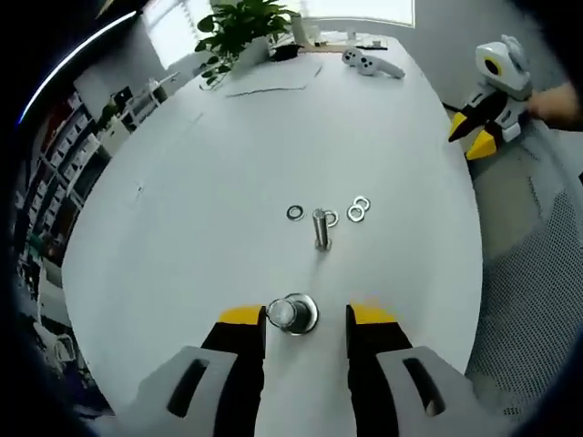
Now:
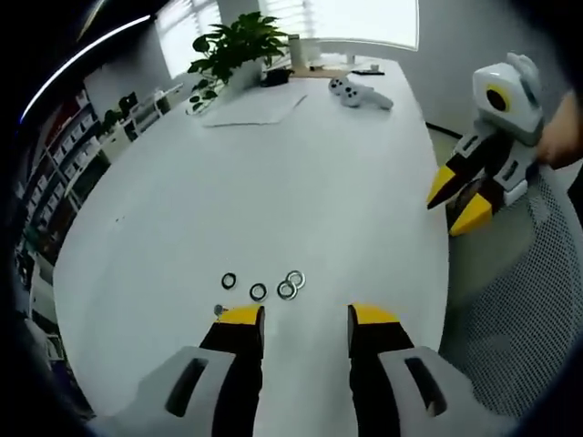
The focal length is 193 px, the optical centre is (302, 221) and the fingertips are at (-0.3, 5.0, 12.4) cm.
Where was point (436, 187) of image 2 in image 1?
[454, 126]
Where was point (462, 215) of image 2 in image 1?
[474, 144]
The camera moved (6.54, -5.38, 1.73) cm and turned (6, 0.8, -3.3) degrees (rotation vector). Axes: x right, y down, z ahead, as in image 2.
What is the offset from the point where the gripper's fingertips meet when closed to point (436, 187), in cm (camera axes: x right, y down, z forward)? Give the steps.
Match in image 1: (454, 126)
Lens distortion: too large to triangulate
Estimated depth ≈ 16.0 cm
Right of the camera ≈ 13.8 cm
Down from the camera ≈ -3.6 cm
Offset = (right, down, depth) - fingertips = (13.8, -3.6, 16.0) - (-0.3, 5.0, 12.4) = (14.1, -8.6, 3.6) cm
Would closing now pinch that exact spot? no
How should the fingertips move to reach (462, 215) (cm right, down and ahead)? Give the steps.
Match in image 1: (474, 144)
Lens distortion: too large to triangulate
Estimated depth ≈ 13.1 cm
Right of the camera ≈ 14.7 cm
Down from the camera ≈ -0.6 cm
Offset = (right, down, depth) - fingertips = (14.7, -0.6, 13.1) - (-0.3, 5.0, 12.4) = (15.0, -5.6, 0.7) cm
Would closing now pinch that exact spot? no
